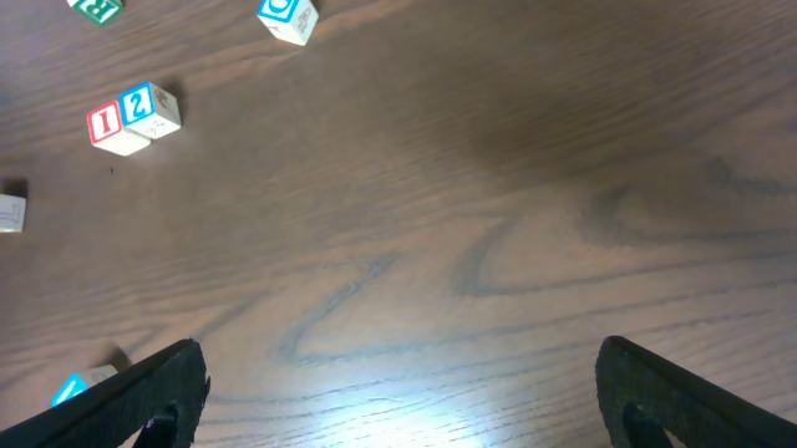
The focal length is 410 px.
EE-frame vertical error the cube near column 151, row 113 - 2 centimeters up
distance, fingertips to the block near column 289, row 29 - 29 centimeters
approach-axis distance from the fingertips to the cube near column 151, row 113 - 24 centimeters
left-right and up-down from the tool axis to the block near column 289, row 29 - 8 centimeters left, 8 centimeters up
